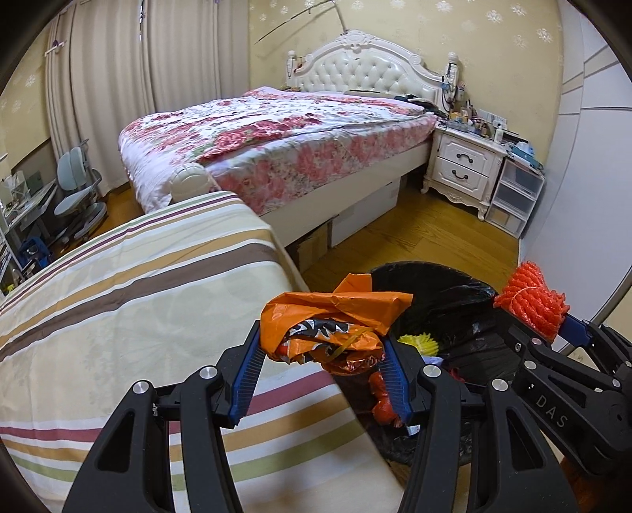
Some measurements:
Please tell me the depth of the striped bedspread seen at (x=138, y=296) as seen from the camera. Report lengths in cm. I'd estimate 19.0 centimeters.
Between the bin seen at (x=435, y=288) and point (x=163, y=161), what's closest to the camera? The bin seen at (x=435, y=288) is closer to the camera.
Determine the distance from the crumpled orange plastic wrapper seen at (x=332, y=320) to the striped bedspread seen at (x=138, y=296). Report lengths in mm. They're about 208 millimeters apart.
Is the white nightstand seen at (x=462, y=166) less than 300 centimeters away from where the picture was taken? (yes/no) Yes
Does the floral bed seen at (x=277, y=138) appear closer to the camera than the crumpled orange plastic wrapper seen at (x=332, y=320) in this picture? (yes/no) No
